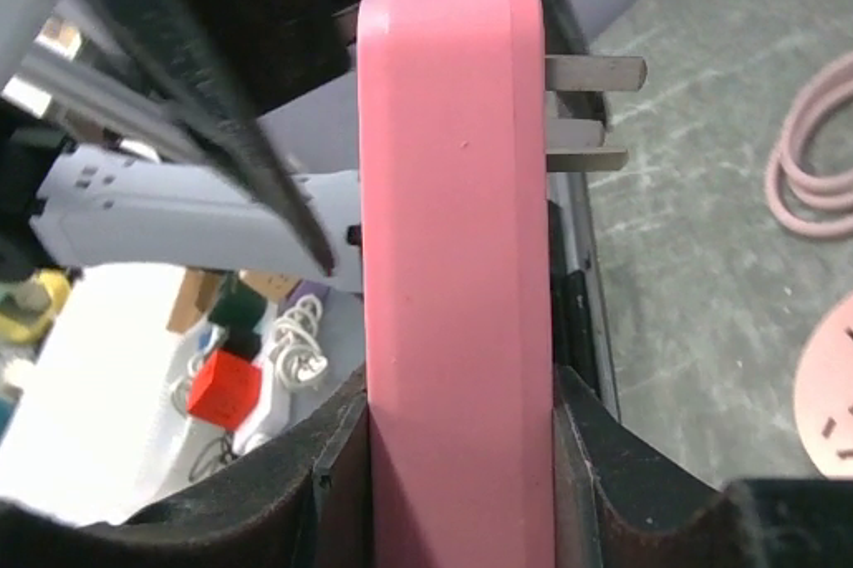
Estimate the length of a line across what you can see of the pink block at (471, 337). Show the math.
Real size ≈ 2.9 cm
Edges: (369, 340), (549, 336)
Apparent size = √((549 - 369)² + (340 - 336)²) = 180 px
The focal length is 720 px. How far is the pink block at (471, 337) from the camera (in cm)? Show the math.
Distance = focal length · real size / apparent size = 720 · 2.9 / 180 = 11.6 cm
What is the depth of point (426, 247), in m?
0.113
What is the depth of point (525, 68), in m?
0.114
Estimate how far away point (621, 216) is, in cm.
50.6
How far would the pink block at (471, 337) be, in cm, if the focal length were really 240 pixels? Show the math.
Distance = focal length · real size / apparent size = 240 · 2.9 / 180 = 3.9 cm
